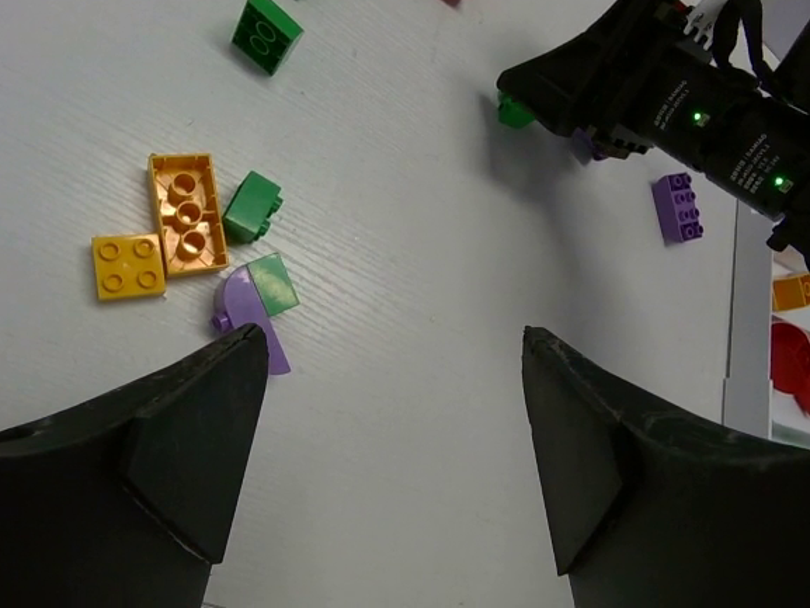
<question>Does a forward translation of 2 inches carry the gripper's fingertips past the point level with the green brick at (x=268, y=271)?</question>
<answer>No</answer>
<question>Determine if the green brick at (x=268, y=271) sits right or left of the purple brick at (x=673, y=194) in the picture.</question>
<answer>Left</answer>
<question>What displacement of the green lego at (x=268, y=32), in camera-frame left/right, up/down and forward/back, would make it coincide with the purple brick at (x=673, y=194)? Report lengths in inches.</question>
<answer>Right: 12.6 inches, down: 2.6 inches and forward: 7.1 inches</answer>
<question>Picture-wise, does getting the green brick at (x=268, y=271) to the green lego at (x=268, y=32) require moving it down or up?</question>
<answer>Up</answer>
